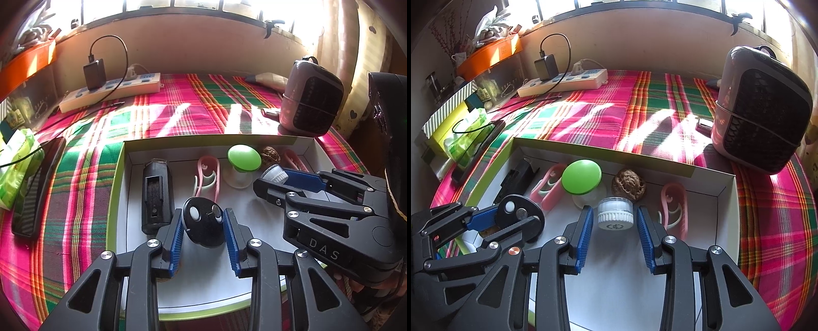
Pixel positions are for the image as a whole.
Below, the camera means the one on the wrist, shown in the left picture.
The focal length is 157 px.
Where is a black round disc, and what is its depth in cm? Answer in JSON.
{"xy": [203, 223], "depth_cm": 10.4}
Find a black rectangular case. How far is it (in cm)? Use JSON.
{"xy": [156, 197], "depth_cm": 11.8}
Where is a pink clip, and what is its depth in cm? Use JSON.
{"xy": [207, 174], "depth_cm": 14.6}
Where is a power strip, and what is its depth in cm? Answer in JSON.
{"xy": [132, 88], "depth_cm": 25.8}
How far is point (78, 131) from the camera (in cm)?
19.3
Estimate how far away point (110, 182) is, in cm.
14.5
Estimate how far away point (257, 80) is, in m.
0.37
